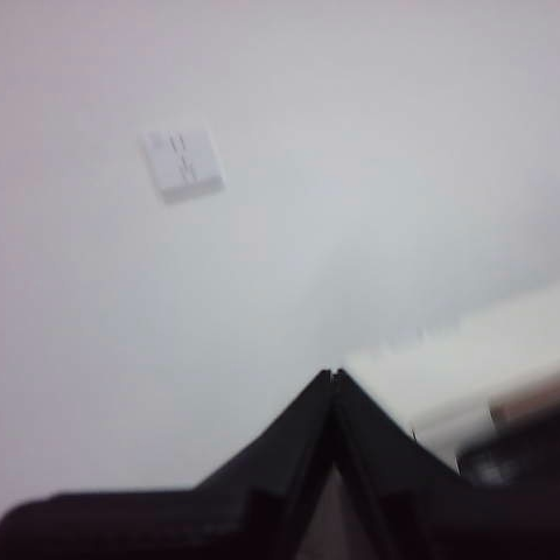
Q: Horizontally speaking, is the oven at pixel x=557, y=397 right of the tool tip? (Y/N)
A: Y
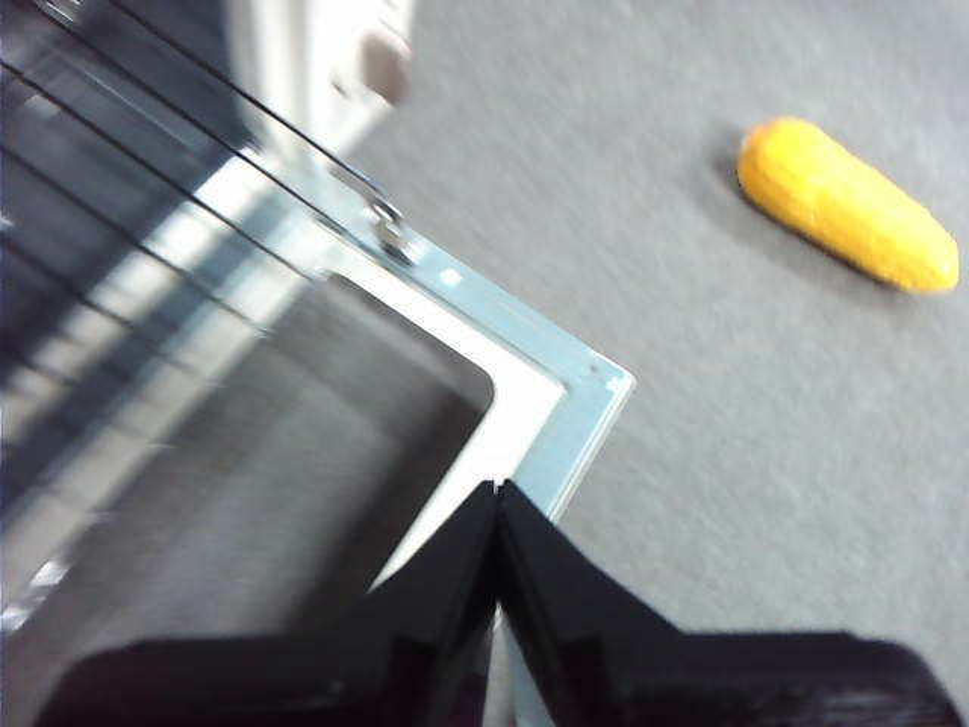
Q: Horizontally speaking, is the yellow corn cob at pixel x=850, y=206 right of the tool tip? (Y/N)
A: Y
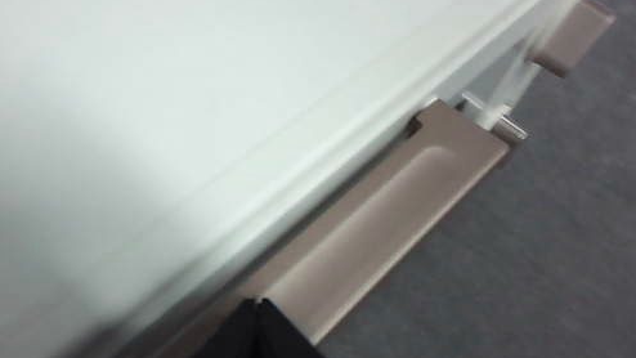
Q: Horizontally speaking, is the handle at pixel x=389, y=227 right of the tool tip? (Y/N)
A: Y
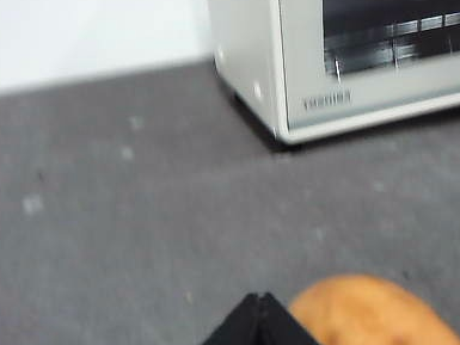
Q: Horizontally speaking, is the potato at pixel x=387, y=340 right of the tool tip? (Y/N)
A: Y
